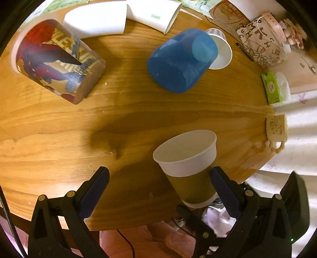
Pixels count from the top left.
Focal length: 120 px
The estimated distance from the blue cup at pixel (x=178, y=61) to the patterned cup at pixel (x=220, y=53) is 109 mm.
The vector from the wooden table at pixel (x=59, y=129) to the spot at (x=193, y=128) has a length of 187 mm.
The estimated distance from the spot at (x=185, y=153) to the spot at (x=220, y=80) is 193 mm.
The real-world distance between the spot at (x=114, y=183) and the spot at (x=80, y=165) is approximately 47 mm.
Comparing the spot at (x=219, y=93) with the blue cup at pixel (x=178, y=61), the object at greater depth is the spot at (x=219, y=93).
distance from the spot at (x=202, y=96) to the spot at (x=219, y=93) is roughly 52 mm
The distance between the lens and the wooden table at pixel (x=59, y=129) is 112 mm.
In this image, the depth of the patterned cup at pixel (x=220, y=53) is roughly 157 mm.
